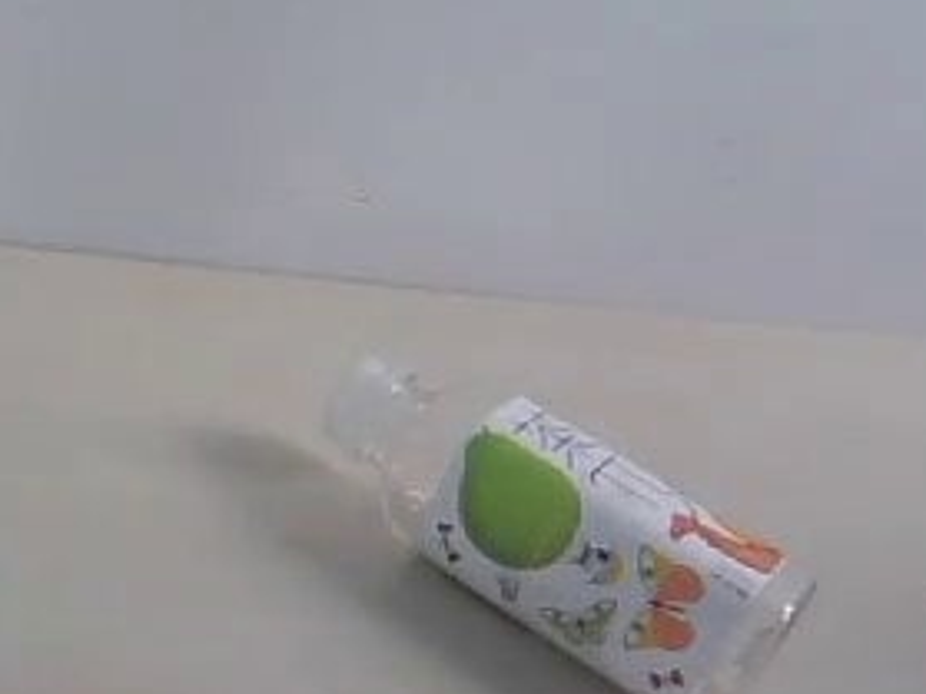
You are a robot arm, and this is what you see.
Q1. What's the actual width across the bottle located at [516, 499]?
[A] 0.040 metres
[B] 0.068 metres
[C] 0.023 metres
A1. B

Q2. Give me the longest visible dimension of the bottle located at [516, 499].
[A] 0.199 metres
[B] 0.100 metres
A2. A

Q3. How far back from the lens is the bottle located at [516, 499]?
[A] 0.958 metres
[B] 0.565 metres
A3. B

